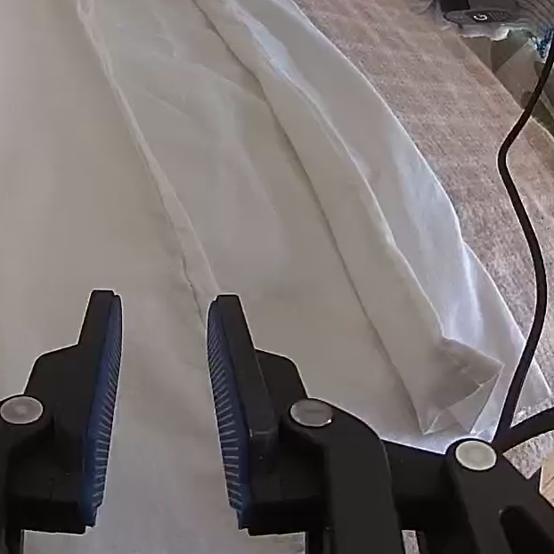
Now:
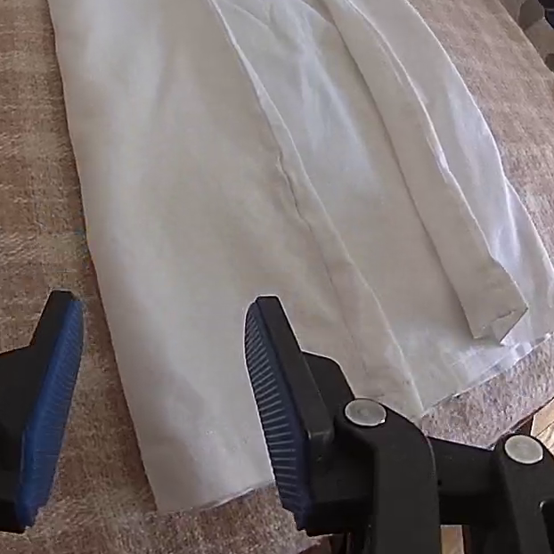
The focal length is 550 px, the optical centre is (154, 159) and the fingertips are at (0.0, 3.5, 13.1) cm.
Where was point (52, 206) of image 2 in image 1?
out of view
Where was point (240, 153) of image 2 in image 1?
[138, 259]
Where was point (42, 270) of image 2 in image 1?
out of view
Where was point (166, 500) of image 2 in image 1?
out of view
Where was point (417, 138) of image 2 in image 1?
[358, 215]
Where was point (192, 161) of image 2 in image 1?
[84, 273]
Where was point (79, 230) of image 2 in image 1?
out of view
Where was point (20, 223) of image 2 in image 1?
out of view
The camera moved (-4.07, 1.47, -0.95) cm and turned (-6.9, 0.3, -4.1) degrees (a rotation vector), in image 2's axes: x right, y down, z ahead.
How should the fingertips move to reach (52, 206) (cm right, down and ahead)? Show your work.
Match in image 1: out of view, so can't triangulate
Depth by eye ≈ 17.6 cm
Right of the camera = (x - centre x) * depth / focal length = (52 - 154) * 17.6 / 550 = -3.3 cm
Down from the camera = (y - centre y) * depth / focal length = (206 - 159) * 17.6 / 550 = 1.5 cm
From the fingertips = (right, down, depth) - fingertips = (-3.3, 1.5, 17.6) - (0.0, 3.5, 13.1) = (-3.3, -2.0, 4.5) cm
Between the fingers? no
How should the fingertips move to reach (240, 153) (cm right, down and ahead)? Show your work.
Match in image 1: (138, 259)
Lens distortion: small
Without the rotation = (138, 259) rotated by (6.9, -0.3, 4.1) degrees = (131, 190)
Disparity in x = 131 - 240 = -109 px
Pixels from centre = 131 - 154 = -23 px
Depth = (focal length * move right - pixels from centre * move ahead) / disparity = (550 * (-4.07) - (-23) * (-0.95)) / (-109) = (-2238.5 - 21.85) / (-109) = -2260.35 / (-109) = 20.7 cm
Right of the camera = (x - centre x) * depth / focal length = (240 - 154) * 20.7 / 550 = 3.2 cm
Down from the camera = (y - centre y) * depth / focal length = (153 - 159) * 20.7 / 550 = -0.2 cm
From the fingertips = (right, down, depth) - fingertips = (3.2, -0.2, 20.7) - (0.0, 3.5, 13.1) = (3.2, -3.7, 7.6) cm
Between the fingers? no
